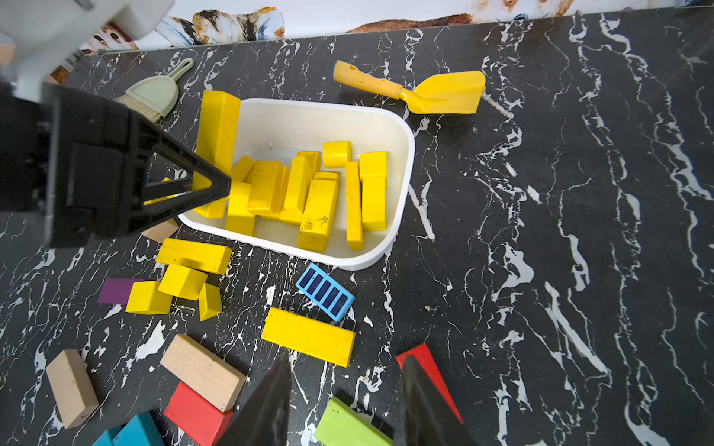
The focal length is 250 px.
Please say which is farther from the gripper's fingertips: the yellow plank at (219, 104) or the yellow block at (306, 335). yellow plank
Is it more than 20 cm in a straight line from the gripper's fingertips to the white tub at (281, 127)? yes
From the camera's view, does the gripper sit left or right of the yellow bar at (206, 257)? right
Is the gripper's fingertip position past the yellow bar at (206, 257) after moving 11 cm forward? no
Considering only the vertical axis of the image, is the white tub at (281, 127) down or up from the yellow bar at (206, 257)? up
